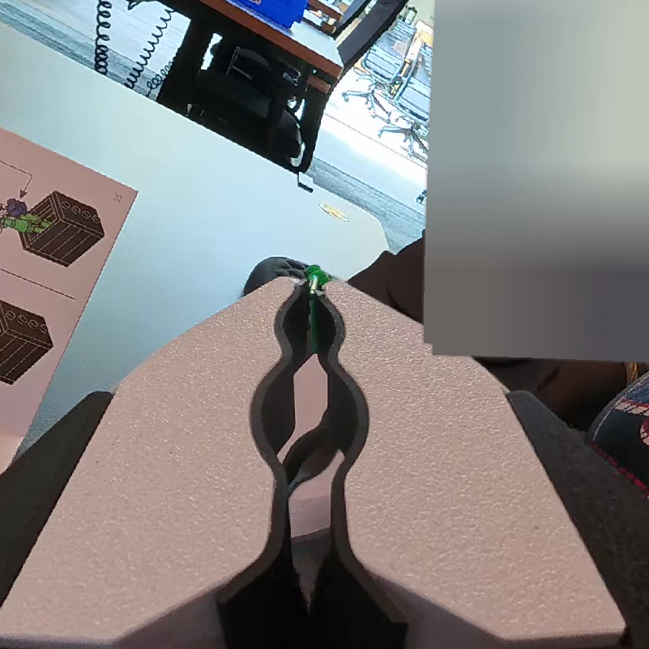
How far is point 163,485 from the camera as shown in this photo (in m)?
0.079

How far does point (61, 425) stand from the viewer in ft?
0.291

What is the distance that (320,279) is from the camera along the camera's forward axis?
136mm

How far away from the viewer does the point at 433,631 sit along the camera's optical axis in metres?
0.066

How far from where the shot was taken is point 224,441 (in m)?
0.086

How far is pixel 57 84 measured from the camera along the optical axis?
59.2 cm

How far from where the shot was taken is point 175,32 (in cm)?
495.1

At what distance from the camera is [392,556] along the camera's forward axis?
7.1 centimetres

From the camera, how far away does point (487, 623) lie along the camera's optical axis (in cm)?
6.4

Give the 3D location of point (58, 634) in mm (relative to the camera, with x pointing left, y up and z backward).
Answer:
(26, -30, -63)
